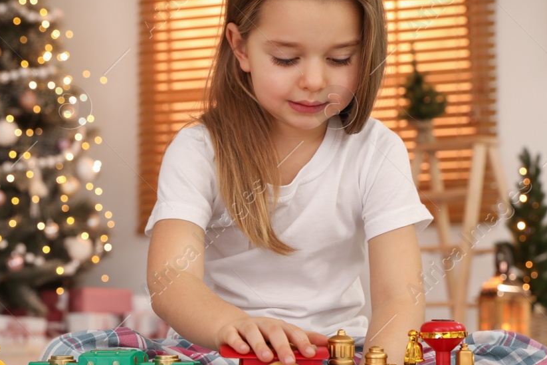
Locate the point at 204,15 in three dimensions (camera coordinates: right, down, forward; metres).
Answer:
(-0.39, -0.94, 5.16)

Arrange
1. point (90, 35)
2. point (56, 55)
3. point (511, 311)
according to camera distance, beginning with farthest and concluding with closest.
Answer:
point (90, 35) → point (56, 55) → point (511, 311)

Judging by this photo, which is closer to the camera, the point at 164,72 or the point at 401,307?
the point at 401,307

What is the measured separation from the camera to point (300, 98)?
143cm

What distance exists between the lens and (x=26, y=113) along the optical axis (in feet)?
14.3

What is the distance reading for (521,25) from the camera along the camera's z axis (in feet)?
16.1

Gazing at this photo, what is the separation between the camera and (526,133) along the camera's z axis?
4.85m

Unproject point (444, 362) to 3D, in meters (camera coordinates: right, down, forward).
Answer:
(0.23, 0.24, 1.21)

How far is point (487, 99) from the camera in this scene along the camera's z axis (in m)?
4.88

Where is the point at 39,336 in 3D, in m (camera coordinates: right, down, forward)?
(-1.13, 0.74, 4.27)

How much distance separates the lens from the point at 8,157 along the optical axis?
4.28 meters

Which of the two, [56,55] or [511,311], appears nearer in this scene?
[511,311]

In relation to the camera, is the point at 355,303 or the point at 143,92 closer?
the point at 355,303

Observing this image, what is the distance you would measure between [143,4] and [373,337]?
4130 mm

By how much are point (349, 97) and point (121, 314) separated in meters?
3.14

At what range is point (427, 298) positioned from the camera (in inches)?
190

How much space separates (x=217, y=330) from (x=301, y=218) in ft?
1.33

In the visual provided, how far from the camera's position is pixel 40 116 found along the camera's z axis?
4379 millimetres

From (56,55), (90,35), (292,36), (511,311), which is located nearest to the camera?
(292,36)

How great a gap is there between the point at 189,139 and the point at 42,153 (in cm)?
295

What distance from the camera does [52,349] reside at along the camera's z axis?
58.0 inches

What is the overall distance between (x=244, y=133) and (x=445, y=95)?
3417 mm

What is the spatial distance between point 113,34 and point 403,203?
3.98m
